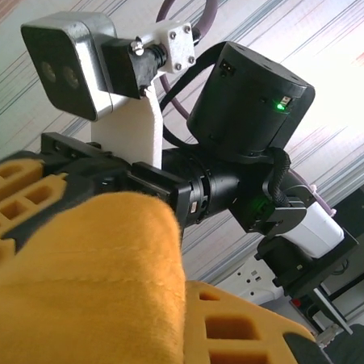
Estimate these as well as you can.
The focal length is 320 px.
Estimate the distance from the camera to the orange cloth located at column 68, row 288. In centimeters, please. Roughly is fine. -> 6 cm
Does reaching the orange cloth located at column 68, row 288 mean moving the hand left or right? -> left
